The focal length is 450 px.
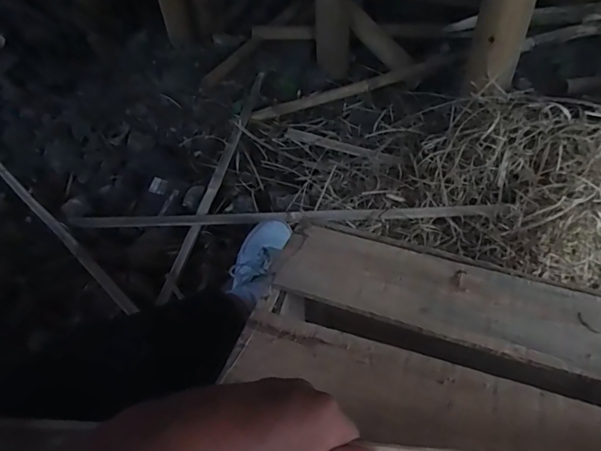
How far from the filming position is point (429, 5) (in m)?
1.753

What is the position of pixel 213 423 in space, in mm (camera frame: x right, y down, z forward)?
(-47, 106, 241)

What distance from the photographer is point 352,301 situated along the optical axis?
1.368ft

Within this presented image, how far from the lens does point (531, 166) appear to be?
2.873 ft

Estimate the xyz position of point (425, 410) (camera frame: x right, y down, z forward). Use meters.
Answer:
(0.095, 0.140, 0.344)

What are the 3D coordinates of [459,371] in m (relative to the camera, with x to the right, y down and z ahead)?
(0.129, 0.118, 0.367)

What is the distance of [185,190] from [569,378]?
0.811 meters

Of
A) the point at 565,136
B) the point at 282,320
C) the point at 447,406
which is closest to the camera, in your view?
the point at 447,406

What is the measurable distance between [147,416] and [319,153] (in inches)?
36.59

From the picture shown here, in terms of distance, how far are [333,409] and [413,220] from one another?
0.684 m

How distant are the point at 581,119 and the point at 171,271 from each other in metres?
0.845

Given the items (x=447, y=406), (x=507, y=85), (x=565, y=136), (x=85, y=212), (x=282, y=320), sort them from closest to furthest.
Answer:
(x=447, y=406)
(x=282, y=320)
(x=565, y=136)
(x=85, y=212)
(x=507, y=85)

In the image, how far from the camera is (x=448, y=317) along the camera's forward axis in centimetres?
40.5

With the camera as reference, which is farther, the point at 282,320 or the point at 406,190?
the point at 406,190

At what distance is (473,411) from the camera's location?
1.118ft

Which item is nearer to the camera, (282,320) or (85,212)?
(282,320)

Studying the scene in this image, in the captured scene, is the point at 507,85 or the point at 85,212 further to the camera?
the point at 507,85

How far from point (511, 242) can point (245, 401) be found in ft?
2.320

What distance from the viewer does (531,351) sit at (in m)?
0.379

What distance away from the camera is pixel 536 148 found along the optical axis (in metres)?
0.874

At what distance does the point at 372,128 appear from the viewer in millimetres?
1149

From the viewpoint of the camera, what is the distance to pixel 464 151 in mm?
925

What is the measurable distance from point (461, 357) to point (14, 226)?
38.67 inches
